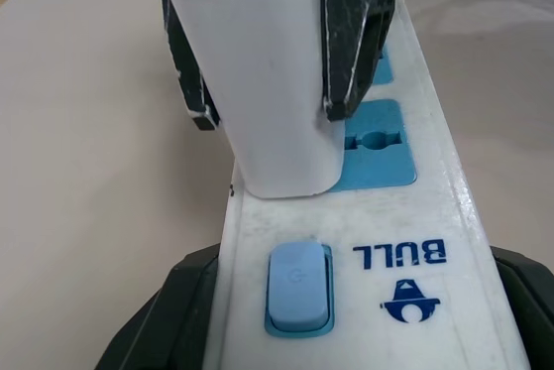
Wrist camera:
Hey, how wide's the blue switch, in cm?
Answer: 1.3
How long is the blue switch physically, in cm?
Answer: 1.9
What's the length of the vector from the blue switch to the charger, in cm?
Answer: 3.5
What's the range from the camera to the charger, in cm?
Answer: 7.1
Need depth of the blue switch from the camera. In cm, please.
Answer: 7.5
